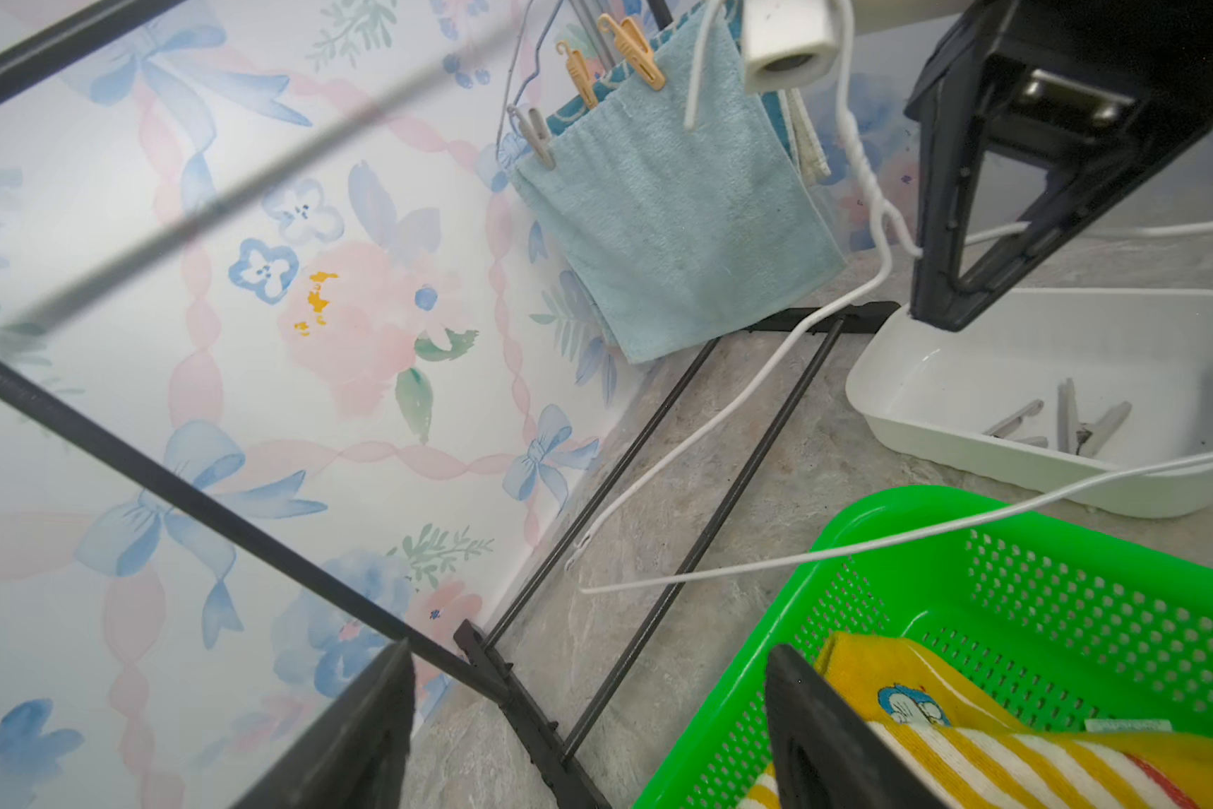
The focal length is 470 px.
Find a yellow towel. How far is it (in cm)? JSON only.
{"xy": [969, 748], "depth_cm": 23.4}
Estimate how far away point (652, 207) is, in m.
0.528
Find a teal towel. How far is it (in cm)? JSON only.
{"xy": [681, 218], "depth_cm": 52.6}
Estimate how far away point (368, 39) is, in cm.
55.7
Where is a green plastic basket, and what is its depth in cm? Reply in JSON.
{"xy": [1077, 622], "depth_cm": 27.6}
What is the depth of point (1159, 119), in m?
0.133
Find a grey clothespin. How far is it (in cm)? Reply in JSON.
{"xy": [531, 124], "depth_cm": 53.2}
